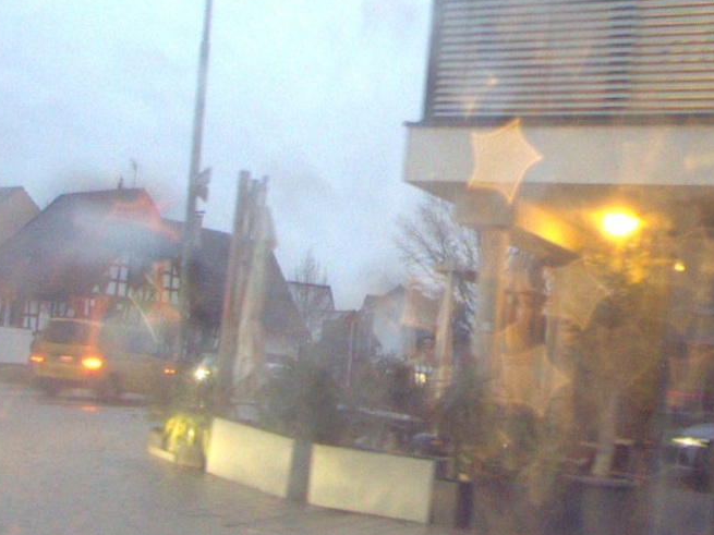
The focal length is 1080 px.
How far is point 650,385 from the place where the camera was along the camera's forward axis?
10.2m

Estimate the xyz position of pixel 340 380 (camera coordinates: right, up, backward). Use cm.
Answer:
(-15, -106, -1033)

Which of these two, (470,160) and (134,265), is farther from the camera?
(134,265)

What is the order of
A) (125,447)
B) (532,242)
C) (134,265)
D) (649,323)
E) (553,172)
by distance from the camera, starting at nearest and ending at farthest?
(553,172) → (649,323) → (532,242) → (125,447) → (134,265)

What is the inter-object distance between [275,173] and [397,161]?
2687 millimetres

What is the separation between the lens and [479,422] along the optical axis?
30.9ft

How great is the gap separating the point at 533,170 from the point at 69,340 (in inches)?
787

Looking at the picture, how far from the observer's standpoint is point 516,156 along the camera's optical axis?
9001 millimetres

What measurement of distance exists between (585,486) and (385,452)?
1.95 metres

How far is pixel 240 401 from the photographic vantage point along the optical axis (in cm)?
1158

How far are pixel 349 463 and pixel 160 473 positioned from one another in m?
2.08

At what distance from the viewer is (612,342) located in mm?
9531

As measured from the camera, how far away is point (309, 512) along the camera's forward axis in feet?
31.6

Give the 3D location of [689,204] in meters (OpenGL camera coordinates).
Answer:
(2.74, 0.50, -8.83)

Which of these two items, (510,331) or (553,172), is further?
(510,331)

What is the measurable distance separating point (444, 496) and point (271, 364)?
10.0ft

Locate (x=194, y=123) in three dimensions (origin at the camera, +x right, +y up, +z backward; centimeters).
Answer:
(-182, 154, -1250)

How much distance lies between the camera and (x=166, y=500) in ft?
29.3

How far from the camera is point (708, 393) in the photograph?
34.8ft

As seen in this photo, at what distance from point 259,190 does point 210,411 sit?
2382 mm

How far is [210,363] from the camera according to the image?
1137 centimetres

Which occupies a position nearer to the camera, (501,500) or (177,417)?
(501,500)

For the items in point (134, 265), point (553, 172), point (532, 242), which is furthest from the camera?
point (134, 265)
